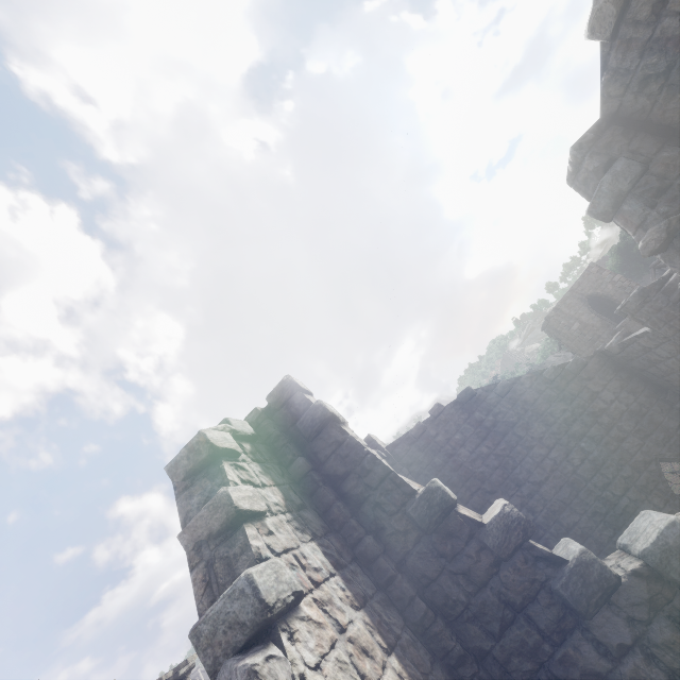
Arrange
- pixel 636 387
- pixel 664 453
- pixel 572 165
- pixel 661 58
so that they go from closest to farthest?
pixel 661 58, pixel 572 165, pixel 664 453, pixel 636 387

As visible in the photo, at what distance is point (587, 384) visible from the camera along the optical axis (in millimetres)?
13008

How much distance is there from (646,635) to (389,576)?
3.03 metres

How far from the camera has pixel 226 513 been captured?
12.2 feet

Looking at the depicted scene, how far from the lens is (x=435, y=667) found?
162 inches

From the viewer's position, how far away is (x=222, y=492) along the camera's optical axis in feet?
12.5

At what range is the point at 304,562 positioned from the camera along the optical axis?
3.95 meters

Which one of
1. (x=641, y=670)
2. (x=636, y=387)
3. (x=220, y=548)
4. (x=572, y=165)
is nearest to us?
(x=220, y=548)

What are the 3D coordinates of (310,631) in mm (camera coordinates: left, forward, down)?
(267, 3107, 2666)

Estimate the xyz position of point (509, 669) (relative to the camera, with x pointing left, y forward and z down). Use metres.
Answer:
(-2.15, 4.30, 4.18)

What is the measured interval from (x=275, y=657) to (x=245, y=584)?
0.56 m

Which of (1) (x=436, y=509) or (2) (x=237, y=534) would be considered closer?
(2) (x=237, y=534)

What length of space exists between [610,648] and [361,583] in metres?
3.01

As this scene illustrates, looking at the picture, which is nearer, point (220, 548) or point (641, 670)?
point (220, 548)

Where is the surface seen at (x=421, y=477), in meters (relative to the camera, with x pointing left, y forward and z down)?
(-3.31, 13.85, 5.61)

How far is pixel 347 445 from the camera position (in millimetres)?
6008

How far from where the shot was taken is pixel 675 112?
5.62m

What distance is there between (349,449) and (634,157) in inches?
283

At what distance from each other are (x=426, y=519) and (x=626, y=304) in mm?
8773

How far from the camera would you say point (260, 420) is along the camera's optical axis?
255 inches

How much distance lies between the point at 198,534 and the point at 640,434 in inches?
578

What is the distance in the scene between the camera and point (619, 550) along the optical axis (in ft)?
15.8
